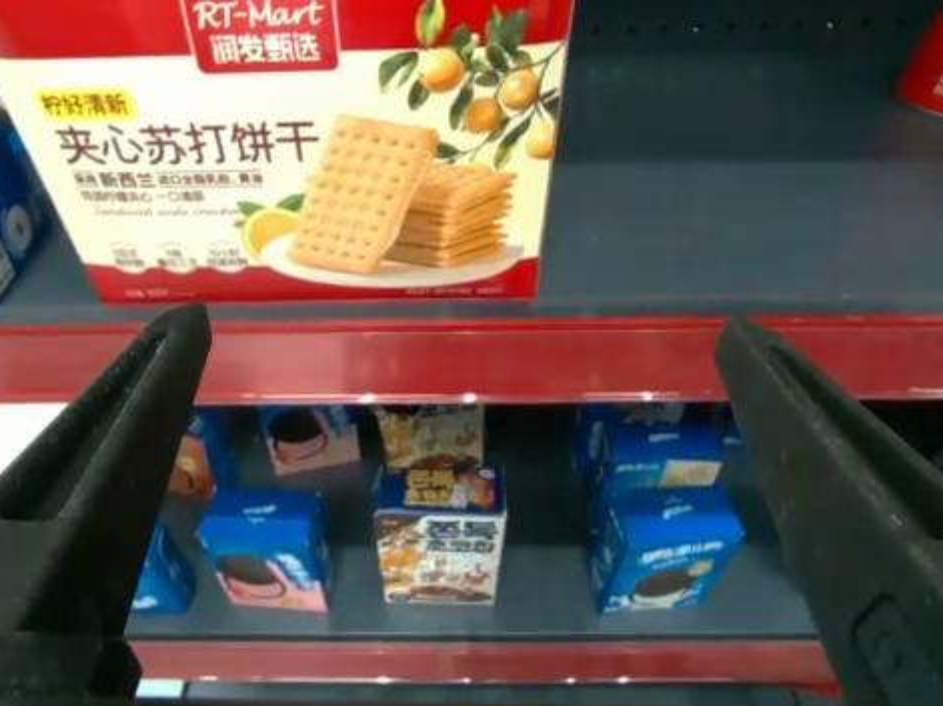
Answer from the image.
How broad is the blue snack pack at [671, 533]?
12.3 centimeters
